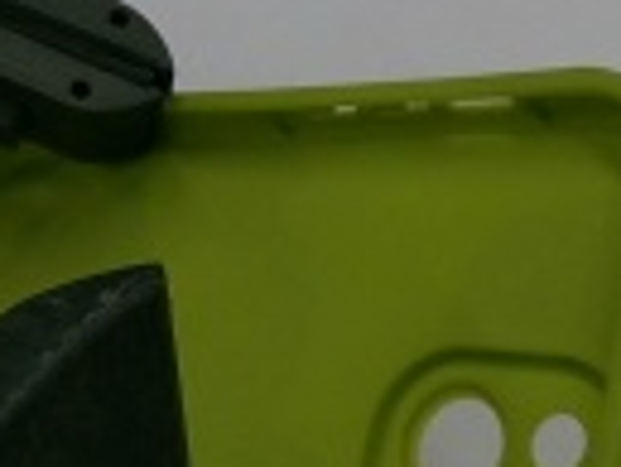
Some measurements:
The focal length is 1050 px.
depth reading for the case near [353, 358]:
14.4 centimetres
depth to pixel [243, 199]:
17.1 centimetres
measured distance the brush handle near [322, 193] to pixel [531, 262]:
no brush handle in this image
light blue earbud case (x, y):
light blue earbud case not visible
